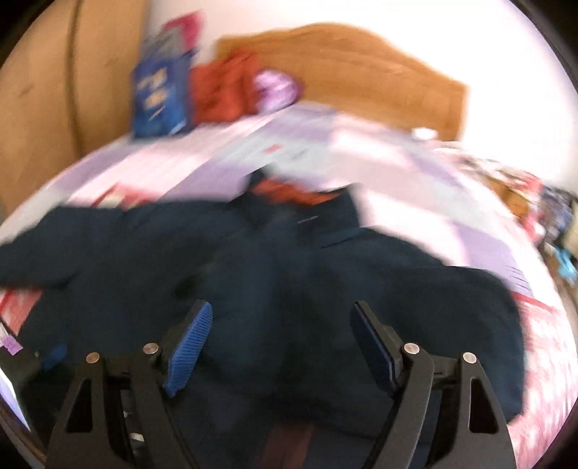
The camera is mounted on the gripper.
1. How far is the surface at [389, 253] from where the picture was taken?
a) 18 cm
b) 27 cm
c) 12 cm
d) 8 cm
b
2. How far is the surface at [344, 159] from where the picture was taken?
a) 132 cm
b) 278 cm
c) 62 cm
c
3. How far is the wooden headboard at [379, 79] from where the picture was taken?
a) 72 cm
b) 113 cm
b
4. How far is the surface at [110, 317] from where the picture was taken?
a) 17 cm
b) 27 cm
a
